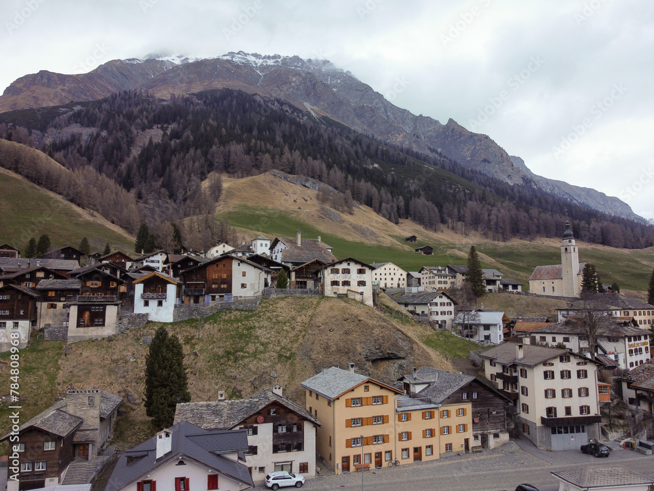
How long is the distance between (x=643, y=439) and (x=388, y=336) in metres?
31.8

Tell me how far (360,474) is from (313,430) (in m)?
5.98

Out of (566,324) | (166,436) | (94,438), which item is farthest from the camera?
(566,324)

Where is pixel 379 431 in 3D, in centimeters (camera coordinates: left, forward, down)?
(-525, 4256, 1856)

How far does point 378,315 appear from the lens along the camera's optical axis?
63.1m

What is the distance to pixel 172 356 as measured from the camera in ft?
148

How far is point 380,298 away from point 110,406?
48.7m

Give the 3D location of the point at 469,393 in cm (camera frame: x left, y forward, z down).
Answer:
(-1565, 4672, 1622)

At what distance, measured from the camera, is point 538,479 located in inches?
1535

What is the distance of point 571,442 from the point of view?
49031 mm

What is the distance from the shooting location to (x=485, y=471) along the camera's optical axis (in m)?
40.6

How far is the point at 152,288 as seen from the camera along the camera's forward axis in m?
58.9

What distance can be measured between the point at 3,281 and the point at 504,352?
7127 cm

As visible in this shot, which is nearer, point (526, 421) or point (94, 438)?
point (94, 438)

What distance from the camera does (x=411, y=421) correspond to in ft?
143

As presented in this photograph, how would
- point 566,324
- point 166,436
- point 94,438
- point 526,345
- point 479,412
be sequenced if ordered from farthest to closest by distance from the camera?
1. point 566,324
2. point 526,345
3. point 479,412
4. point 94,438
5. point 166,436

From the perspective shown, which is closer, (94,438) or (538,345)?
(94,438)

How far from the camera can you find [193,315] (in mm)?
59375

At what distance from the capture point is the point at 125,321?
56.8 metres

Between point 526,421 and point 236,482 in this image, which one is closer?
point 236,482

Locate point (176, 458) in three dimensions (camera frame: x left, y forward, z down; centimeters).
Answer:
(992, 2806, 1400)

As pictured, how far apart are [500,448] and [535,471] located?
614cm

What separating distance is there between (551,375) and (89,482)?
1911 inches
